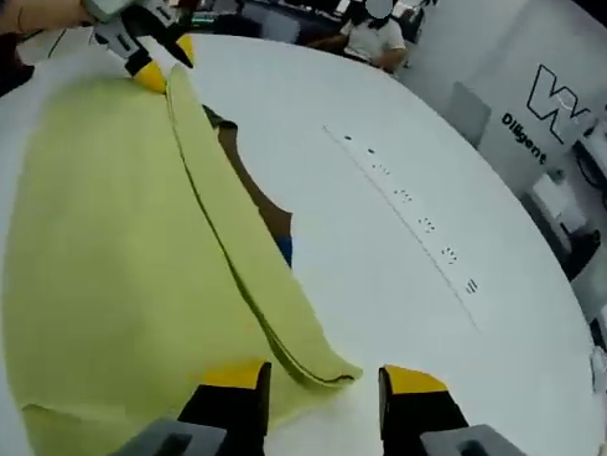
Distance, the point at (519,128) to the point at (295,293), in centimeters? Digits only.
245.6
Distance, the point at (94,223) to the point at (193,122), in centimeters? Digits only.
13.3
Distance, the point at (430,231) to the point at (431,452), in centimeters? Digits only.
24.8
Depth to the point at (519,128), please. (Unit: centimeters) Digits only.
153.1
How far is the point at (193,122) from where the picture was taken, in centimeters? Digits only.
21.5
I'd like the distance from the camera to the point at (295,293). (Unit: centimeters) Digits only.
15.2
Estimate depth: the point at (128,300). (Unit: centimeters) Digits only.
11.0
